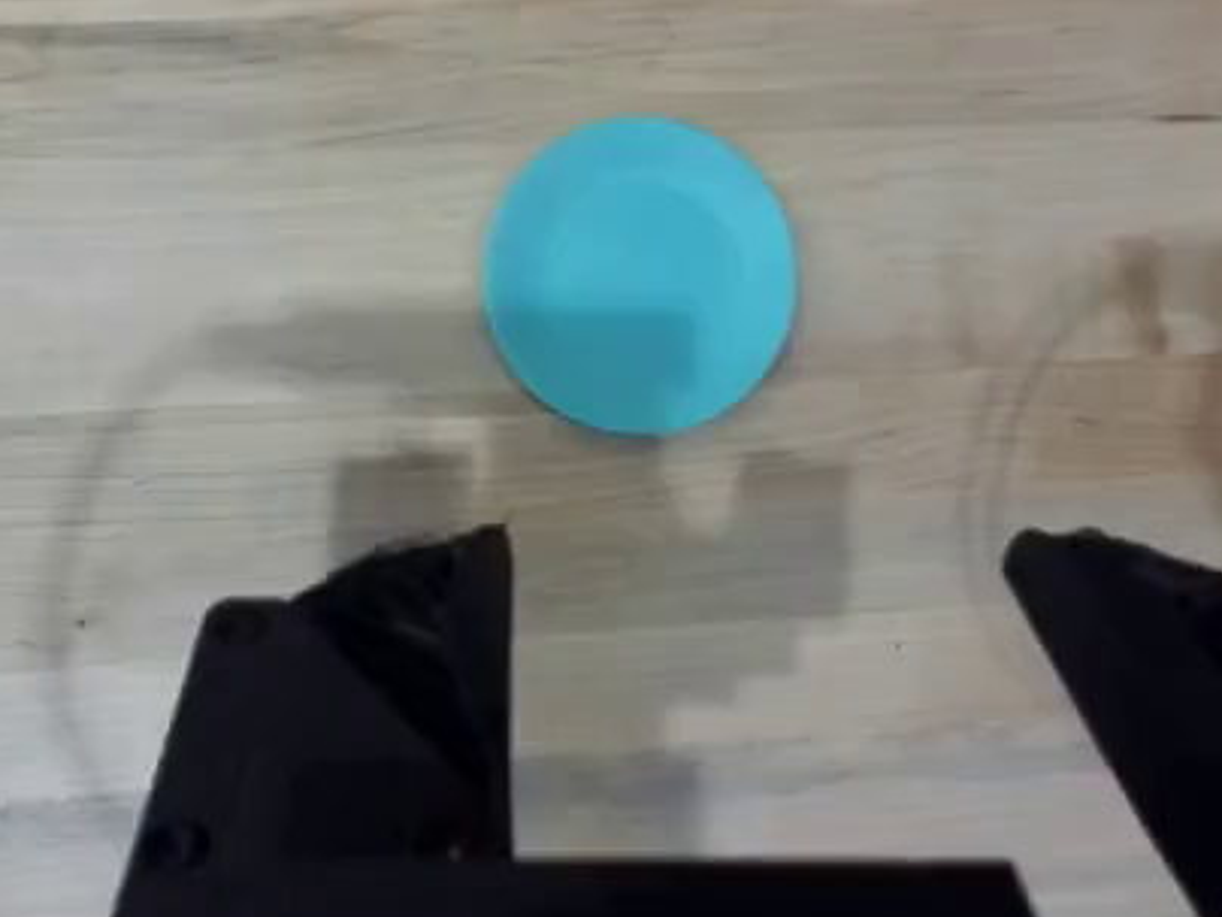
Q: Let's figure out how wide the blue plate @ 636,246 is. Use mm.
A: Approximately 114 mm.
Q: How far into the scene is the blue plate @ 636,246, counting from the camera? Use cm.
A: Close to 40.4 cm.
